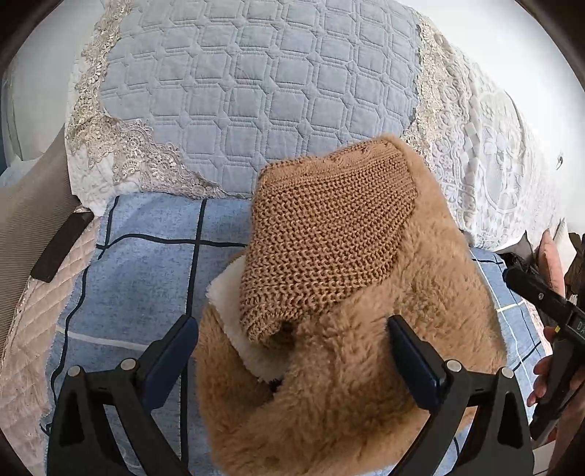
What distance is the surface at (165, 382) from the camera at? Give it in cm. 6.7 centimeters
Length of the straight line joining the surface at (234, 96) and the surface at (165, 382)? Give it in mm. 340 millimeters
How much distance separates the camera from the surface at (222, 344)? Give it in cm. 15.1 centimeters
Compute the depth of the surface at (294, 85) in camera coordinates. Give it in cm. 26.8 centimeters
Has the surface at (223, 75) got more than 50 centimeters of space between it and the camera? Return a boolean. false
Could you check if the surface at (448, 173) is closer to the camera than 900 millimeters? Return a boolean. true
